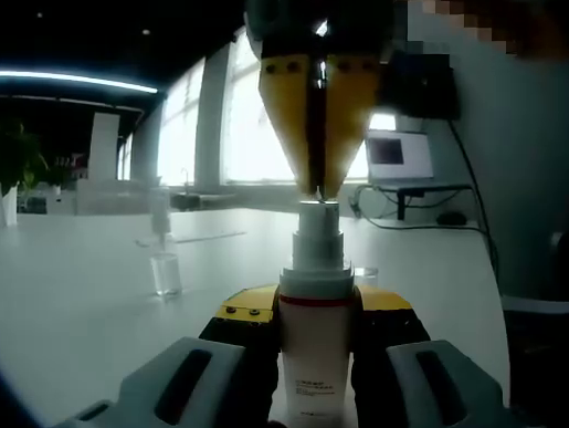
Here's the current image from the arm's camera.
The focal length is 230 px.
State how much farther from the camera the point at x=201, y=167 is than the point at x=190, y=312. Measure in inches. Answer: 95.2 in
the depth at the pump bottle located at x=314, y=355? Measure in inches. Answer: 3.4 in
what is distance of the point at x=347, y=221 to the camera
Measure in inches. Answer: 33.7 in
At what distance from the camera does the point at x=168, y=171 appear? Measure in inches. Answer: 131.4 in
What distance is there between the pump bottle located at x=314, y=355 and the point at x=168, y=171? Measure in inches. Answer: 149.6 in
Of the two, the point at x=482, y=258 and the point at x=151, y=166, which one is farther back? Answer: the point at x=151, y=166
